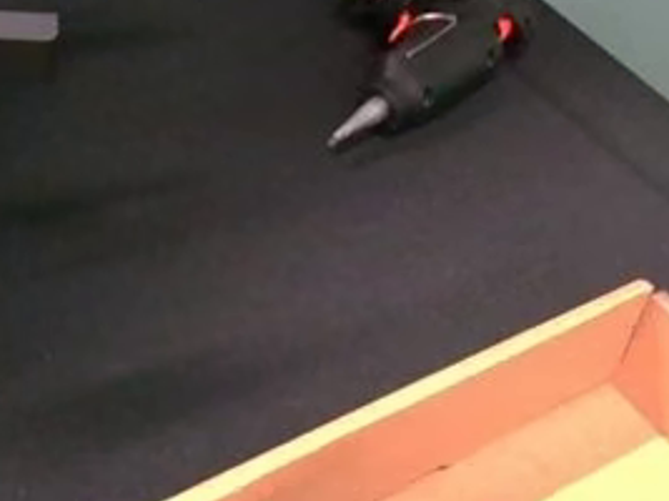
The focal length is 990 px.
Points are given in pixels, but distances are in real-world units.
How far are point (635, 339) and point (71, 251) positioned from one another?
6.91 inches

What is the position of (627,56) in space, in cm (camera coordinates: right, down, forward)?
(24.0, -15.8, 79.9)

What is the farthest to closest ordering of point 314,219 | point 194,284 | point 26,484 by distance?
point 314,219
point 194,284
point 26,484

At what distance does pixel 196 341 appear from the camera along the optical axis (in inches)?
11.64

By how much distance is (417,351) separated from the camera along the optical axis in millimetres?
303

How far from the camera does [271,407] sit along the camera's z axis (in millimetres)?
282

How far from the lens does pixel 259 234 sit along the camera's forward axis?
0.33 meters

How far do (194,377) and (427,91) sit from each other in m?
0.15

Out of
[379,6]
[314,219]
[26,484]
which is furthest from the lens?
[379,6]

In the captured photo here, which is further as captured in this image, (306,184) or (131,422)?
(306,184)

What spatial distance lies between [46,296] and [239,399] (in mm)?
68

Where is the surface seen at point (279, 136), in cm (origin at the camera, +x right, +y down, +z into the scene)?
(-2.0, -4.2, 36.9)

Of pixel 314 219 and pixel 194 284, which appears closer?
pixel 194 284

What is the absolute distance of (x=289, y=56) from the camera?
0.41 meters

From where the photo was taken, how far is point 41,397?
0.902ft

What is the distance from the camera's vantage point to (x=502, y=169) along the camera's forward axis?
1.220ft

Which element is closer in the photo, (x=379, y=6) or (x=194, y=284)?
(x=194, y=284)

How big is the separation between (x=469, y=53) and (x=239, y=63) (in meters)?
0.09

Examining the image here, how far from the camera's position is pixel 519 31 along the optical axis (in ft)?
1.37

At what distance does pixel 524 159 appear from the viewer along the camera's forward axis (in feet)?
1.24

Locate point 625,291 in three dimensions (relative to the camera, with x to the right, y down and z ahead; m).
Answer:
(0.082, 0.012, 0.274)

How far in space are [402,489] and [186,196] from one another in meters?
0.13

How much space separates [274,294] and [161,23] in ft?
0.50
